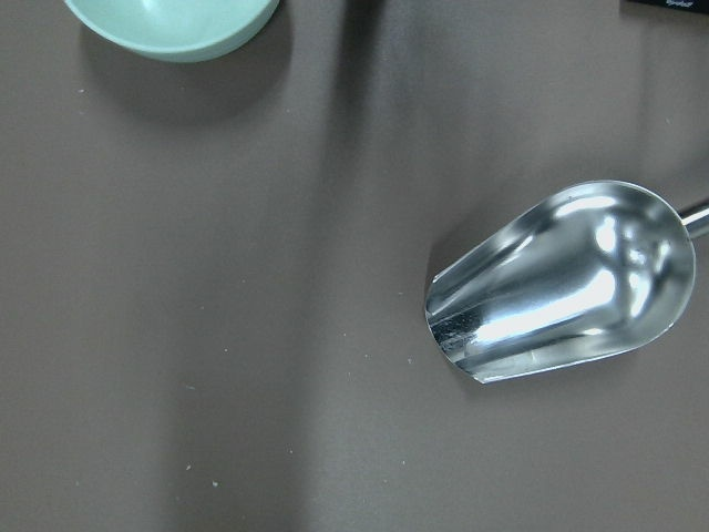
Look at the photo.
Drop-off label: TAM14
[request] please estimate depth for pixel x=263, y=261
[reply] 32.5 cm
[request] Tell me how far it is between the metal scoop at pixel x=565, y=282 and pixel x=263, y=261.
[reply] 18.5 cm
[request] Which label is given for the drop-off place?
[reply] TAM14
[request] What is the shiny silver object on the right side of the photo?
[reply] It is a metal scoop.
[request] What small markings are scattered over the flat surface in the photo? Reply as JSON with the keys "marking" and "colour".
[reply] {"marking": "small specks", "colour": "whitish"}
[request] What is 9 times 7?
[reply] 63
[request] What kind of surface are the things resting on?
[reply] A plain greyish-brown surface
